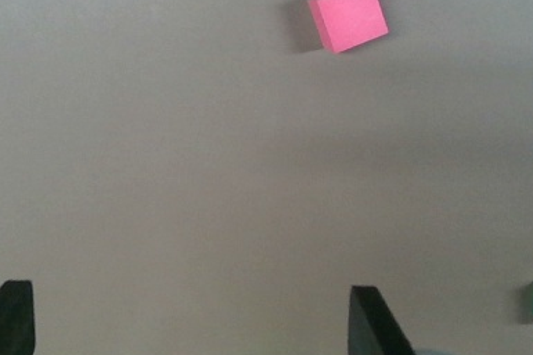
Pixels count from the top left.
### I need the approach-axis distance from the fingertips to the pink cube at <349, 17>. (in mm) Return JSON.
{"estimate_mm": 398}

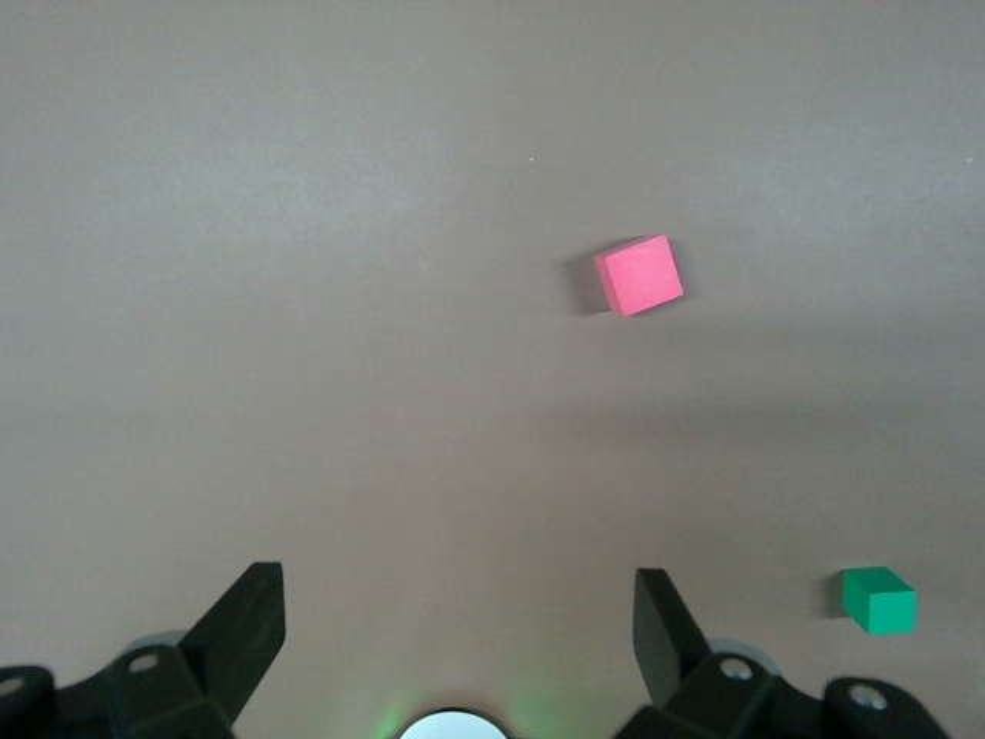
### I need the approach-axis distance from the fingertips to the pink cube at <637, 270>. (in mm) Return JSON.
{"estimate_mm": 398}

